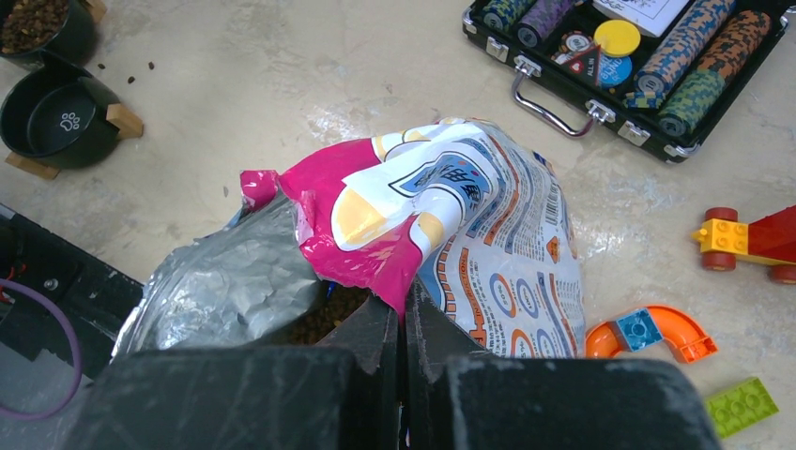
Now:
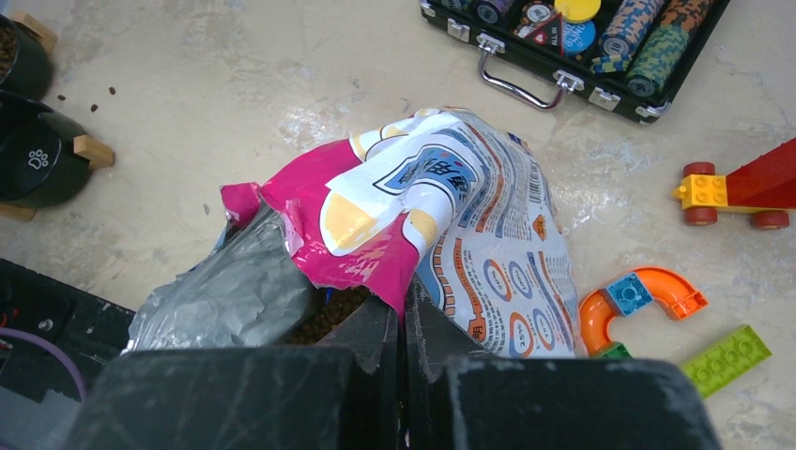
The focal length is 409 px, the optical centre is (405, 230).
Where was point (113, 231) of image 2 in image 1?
[130, 200]
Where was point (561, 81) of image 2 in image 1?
[593, 110]
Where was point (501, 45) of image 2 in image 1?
[538, 69]
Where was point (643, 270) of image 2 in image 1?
[654, 308]
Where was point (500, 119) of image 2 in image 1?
[527, 140]
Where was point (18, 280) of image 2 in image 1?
[31, 237]
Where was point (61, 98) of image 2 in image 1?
[101, 67]
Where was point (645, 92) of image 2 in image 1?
[675, 132]
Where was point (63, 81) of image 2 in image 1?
[105, 50]
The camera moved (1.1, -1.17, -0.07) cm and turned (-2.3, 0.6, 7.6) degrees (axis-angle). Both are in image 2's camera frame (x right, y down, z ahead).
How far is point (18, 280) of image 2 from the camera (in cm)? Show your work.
In image 1: (31, 237)
Lens distortion: small
Without the rotation = (31, 237) rotated by (2.3, -0.6, -7.6) degrees = (27, 271)
Disparity in x = 27 − 18 = 9 px, too small to triangulate
Depth ≈ 48.7 cm
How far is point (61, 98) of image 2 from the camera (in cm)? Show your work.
In image 1: (101, 67)
Lens distortion: small
Without the rotation = (101, 67) rotated by (2.3, -0.6, -7.6) degrees = (69, 90)
Disparity in x = 69 − 61 = 8 px, too small to triangulate
Depth ≈ 55.1 cm
